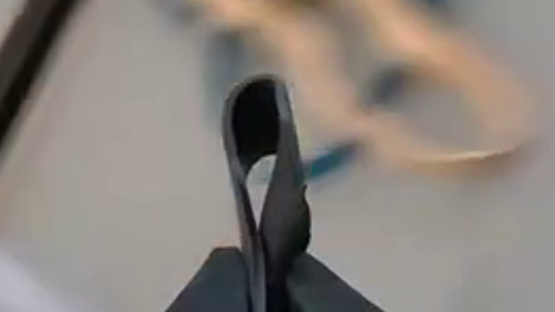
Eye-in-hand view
the spot at (39, 109) camera depth (inches) = 12.5
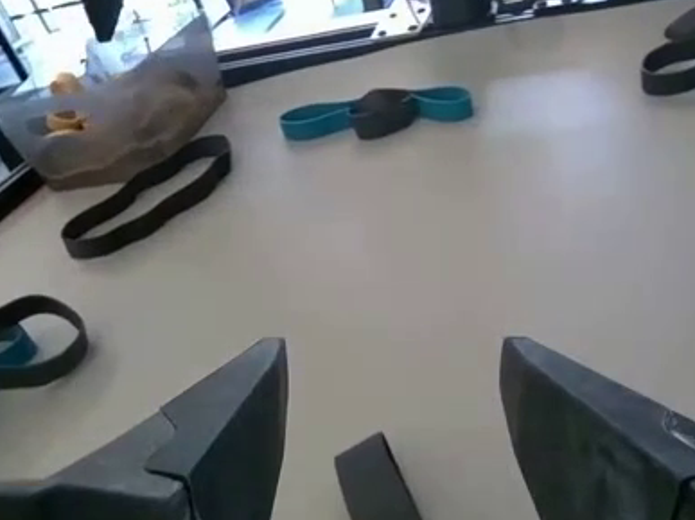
the spot at (451, 199) camera depth (inches) = 13.5
